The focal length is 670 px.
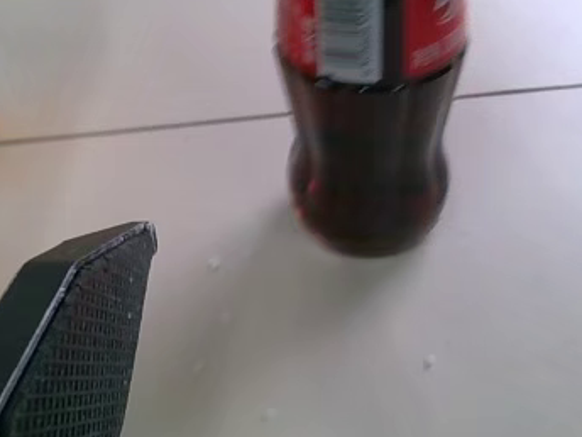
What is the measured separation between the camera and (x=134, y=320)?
0.299 ft

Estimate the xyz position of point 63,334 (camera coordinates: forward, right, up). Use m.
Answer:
(0.069, -0.023, -0.012)

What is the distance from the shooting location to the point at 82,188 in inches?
9.71

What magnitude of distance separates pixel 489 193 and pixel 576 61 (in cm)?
9.1

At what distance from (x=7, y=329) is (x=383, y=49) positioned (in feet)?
0.408

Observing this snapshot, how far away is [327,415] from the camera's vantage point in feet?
0.607

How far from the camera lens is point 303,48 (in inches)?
6.85

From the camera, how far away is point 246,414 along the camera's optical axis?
18.6 cm

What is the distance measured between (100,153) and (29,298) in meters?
0.197

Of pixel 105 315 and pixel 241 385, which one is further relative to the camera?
pixel 241 385

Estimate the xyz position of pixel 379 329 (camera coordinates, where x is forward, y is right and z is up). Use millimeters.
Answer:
(203, 27, -33)

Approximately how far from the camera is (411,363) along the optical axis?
19.5 cm

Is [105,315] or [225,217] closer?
[105,315]

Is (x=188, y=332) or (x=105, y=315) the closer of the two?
(x=105, y=315)

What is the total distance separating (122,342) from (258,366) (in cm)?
11.4

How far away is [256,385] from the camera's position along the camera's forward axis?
0.192 meters

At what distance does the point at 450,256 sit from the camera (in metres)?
0.218

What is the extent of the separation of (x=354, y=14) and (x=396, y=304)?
9.1cm

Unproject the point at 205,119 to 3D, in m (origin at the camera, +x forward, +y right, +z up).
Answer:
(0.272, -0.035, 0.040)

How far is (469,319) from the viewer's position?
203 mm

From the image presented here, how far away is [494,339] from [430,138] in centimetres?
6.3
